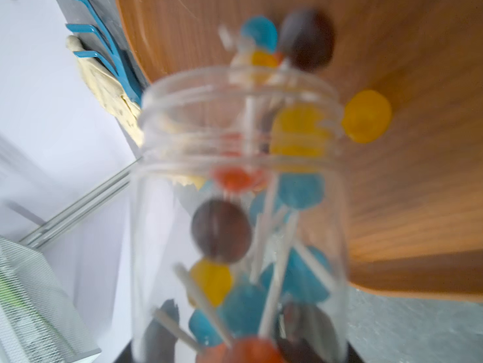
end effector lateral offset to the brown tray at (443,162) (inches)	2.6 to the right
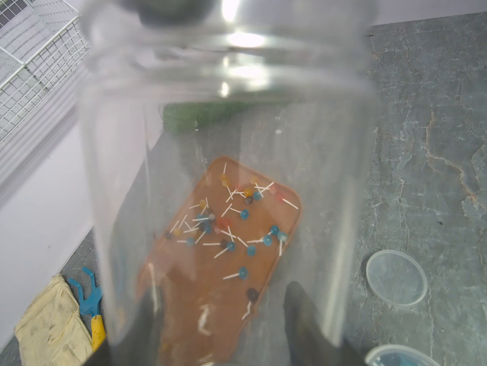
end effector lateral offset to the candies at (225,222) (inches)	0.5 to the right
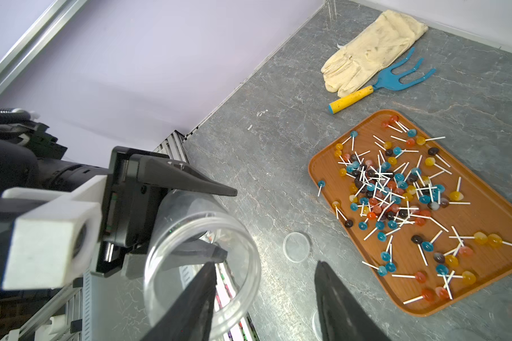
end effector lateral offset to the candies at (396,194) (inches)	9.5 to the right
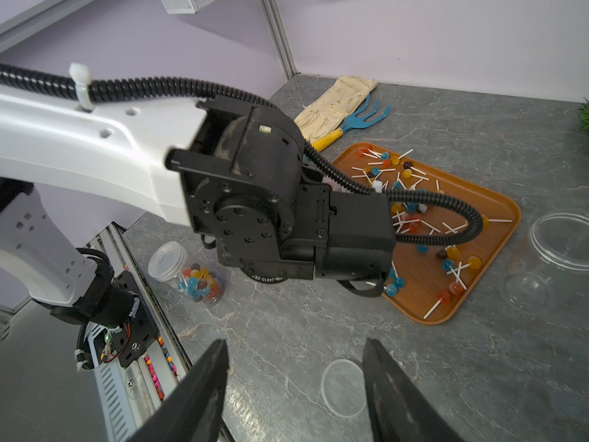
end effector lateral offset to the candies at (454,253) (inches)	8.5 to the right
